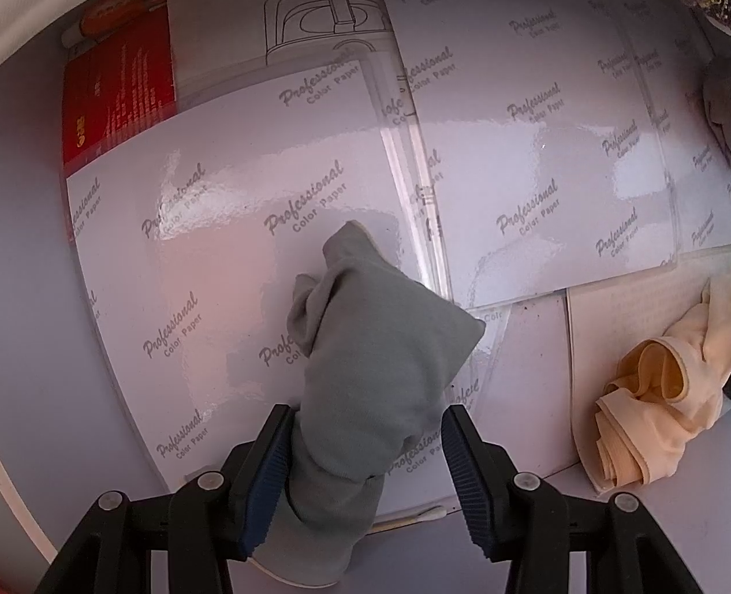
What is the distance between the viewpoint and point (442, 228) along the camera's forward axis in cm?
14.8

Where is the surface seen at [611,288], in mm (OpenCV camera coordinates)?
(108, -4, 156)

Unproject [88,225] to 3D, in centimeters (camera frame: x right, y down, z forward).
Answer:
(-11.4, -3.0, 13.8)

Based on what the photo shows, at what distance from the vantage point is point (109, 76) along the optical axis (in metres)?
0.131

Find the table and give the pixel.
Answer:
(19, 273)

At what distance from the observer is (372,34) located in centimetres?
13.5

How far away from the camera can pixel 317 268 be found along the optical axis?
0.147m

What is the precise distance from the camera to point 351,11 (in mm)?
133

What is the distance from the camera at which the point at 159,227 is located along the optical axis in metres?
0.141

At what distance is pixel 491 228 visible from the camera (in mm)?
148

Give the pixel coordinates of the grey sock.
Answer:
(370, 376)

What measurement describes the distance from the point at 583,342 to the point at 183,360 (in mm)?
167

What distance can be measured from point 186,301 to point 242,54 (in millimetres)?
99

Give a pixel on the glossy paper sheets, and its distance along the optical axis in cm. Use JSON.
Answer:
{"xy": [239, 215], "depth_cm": 14.3}

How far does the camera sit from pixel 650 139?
14.6 centimetres

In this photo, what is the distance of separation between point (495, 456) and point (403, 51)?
14.1cm

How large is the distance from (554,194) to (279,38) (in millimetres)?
124

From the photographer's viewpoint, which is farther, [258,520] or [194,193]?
[194,193]

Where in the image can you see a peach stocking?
[666, 387]

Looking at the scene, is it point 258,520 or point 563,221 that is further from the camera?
point 563,221
